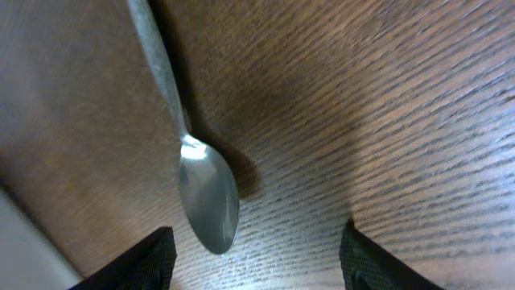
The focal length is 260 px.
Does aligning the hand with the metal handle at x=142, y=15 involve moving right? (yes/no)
no
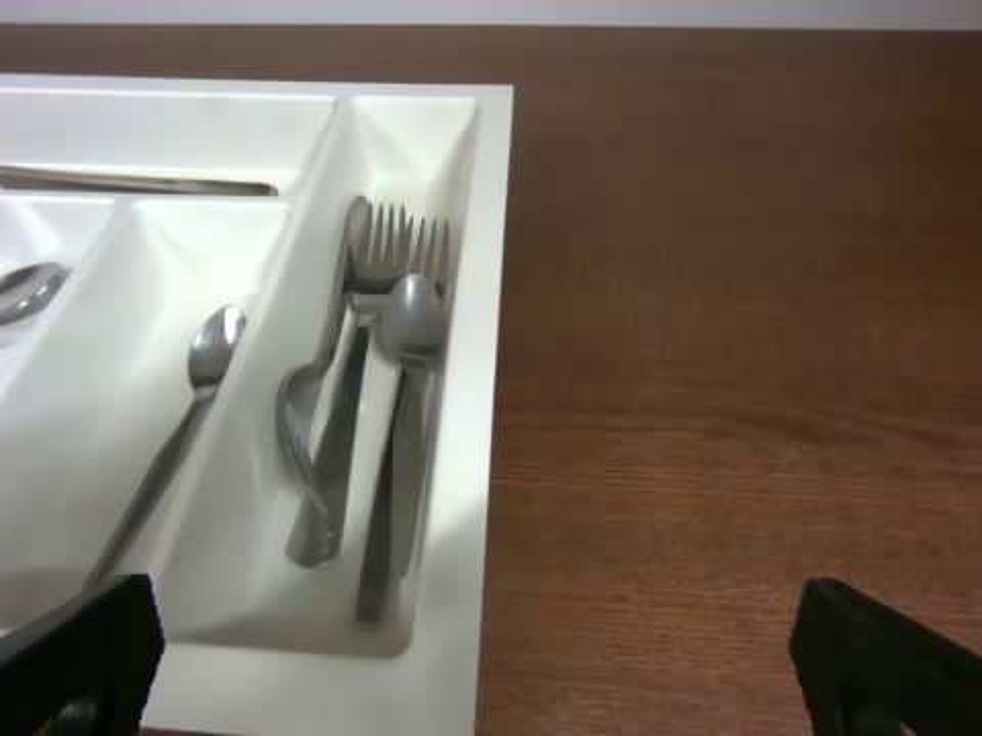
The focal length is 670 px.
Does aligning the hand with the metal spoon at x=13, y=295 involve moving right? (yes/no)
no
